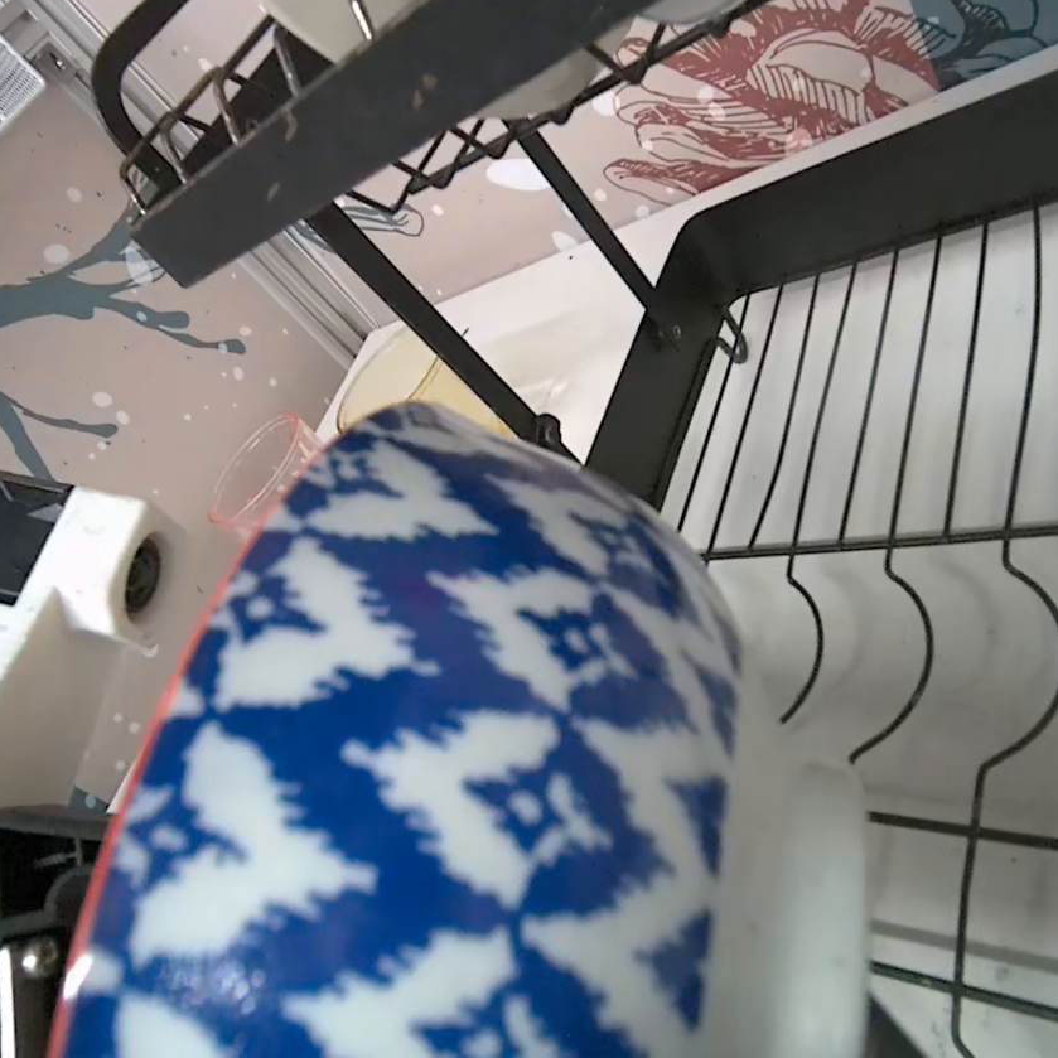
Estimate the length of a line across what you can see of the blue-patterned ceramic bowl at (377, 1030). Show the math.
True span ≈ 4.8 cm
Edge pixels: (119, 824), (713, 902)
Apparent span = √((713 - 119)² + (902 - 824)²) = 599 px
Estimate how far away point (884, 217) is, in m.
0.365
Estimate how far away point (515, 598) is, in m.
0.076
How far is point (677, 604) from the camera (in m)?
0.087
